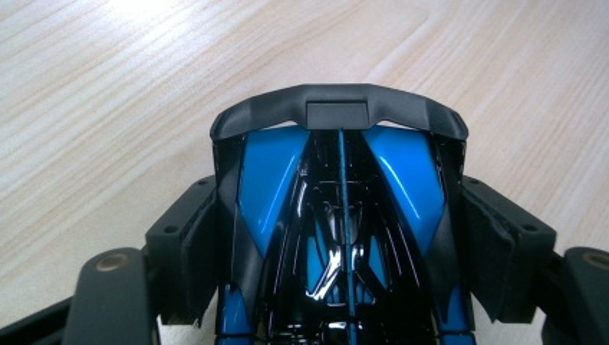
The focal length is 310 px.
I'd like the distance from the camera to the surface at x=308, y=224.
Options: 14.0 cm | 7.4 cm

7.4 cm

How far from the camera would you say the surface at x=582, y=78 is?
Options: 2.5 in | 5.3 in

5.3 in

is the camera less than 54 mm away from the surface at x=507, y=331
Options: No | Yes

No

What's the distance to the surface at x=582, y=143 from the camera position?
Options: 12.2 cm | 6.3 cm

12.2 cm

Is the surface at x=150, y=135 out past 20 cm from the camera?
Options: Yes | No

No

